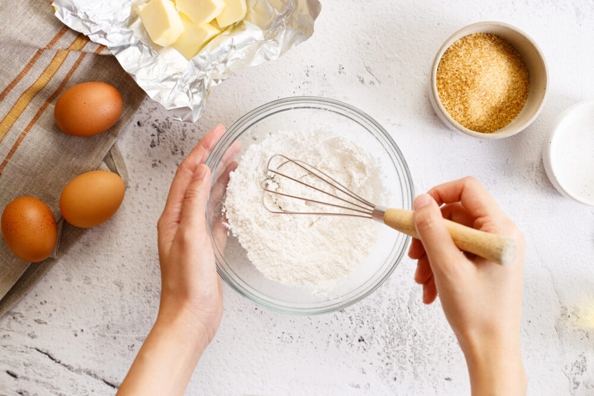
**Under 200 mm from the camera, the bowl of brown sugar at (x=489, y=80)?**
No

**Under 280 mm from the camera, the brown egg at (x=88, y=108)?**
No

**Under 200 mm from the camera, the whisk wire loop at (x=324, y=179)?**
No

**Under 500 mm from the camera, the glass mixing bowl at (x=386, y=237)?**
Yes

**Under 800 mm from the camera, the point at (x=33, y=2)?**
Yes

